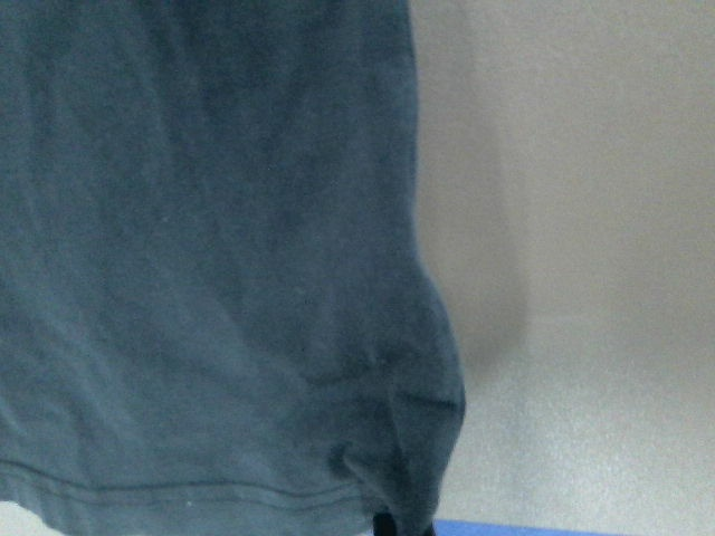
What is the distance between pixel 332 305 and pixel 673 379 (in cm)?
9.2

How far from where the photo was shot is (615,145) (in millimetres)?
117

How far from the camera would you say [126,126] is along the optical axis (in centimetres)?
13.6

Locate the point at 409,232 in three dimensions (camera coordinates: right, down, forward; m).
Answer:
(0.013, -0.008, 0.129)

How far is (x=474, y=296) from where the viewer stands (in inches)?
5.42

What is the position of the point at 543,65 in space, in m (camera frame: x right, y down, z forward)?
(0.041, -0.044, 0.114)

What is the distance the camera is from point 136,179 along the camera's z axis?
141 mm

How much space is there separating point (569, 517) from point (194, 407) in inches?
4.80

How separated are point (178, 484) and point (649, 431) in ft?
0.502

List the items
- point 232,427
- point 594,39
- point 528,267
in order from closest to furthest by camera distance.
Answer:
1. point 594,39
2. point 528,267
3. point 232,427

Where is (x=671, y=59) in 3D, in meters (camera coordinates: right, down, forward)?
(0.066, -0.044, 0.109)

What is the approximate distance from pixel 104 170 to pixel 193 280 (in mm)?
39

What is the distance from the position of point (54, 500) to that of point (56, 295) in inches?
3.78

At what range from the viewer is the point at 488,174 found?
125 millimetres

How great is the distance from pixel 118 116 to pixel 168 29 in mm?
27

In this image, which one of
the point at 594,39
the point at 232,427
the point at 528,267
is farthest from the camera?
the point at 232,427

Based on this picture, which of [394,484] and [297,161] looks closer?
[297,161]

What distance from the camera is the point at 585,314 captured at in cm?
13.3

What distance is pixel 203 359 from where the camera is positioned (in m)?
0.157

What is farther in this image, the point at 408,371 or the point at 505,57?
the point at 408,371

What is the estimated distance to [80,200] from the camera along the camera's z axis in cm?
14.6

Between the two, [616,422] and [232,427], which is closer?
[616,422]

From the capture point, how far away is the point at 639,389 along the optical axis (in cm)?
13.8
